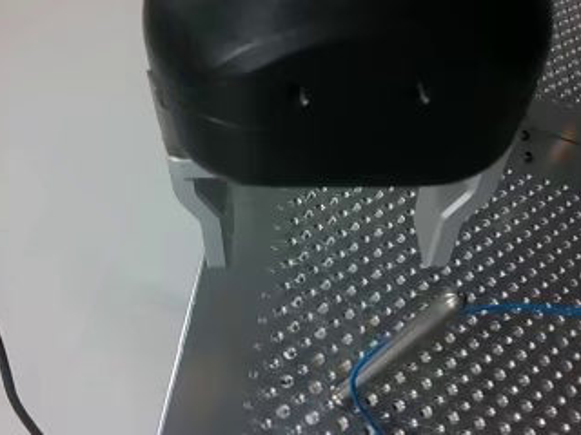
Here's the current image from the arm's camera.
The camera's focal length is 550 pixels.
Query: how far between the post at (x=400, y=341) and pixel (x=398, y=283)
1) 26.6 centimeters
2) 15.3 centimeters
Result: 2)
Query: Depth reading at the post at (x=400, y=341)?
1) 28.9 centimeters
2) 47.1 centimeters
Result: 1)
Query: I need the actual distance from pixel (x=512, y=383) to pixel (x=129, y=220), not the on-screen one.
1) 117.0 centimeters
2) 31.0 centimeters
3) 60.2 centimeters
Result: 2)
